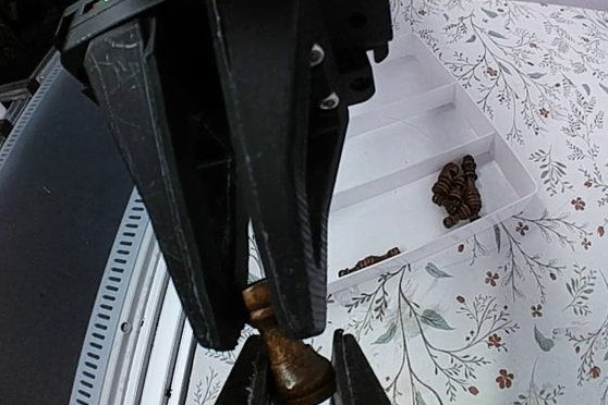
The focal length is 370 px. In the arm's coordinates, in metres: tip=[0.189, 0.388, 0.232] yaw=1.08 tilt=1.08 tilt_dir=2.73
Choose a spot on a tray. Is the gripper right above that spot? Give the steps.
Tray: pixel (420, 123)
Going straight down, the gripper lands at: (301, 349)
Gap right in the image ≈ 0.109 m
Gap up in the image ≈ 0.259 m
Image right, in the arm's axes = (cos(yaw), sin(yaw)) = (cos(1.08), sin(1.08)) = (0.471, 0.882)
Image up, in the arm's axes = (-sin(yaw), cos(yaw)) = (-0.882, 0.471)
Move = gap right × image right + gap up × image up = 0.109 × (0.471, 0.882) + 0.259 × (-0.882, 0.471) = (-0.177, 0.218) m
Goal = tip + move = (0.189, 0.388) + (-0.177, 0.218) = (0.012, 0.606) m
Length of the move = √((-0.177)² + 0.218²) = 0.281 m
Lined up (within 0.02 m)? 0.281 ≥ 0.02, so no
